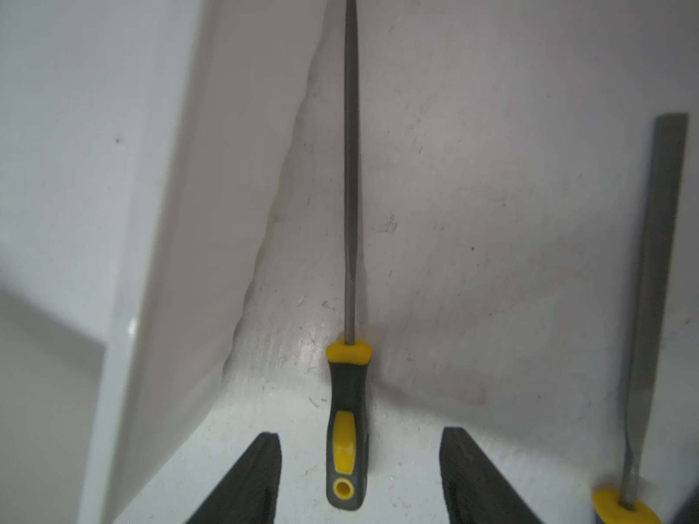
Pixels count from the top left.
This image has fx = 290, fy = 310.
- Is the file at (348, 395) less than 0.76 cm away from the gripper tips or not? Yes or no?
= No.
